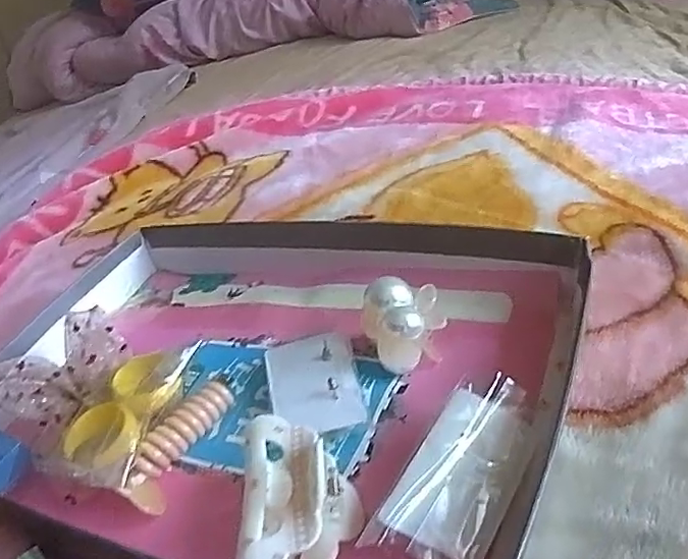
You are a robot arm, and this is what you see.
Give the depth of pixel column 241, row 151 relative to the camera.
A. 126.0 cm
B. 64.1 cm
B.
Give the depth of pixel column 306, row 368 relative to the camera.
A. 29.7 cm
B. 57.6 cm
A.
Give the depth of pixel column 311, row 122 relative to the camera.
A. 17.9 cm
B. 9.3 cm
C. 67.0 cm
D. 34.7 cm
C.
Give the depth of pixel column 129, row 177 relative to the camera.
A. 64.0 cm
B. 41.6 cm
A.
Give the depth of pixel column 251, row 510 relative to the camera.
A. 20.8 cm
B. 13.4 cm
A.
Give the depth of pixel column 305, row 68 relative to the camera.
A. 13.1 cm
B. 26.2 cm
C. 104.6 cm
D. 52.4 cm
C.
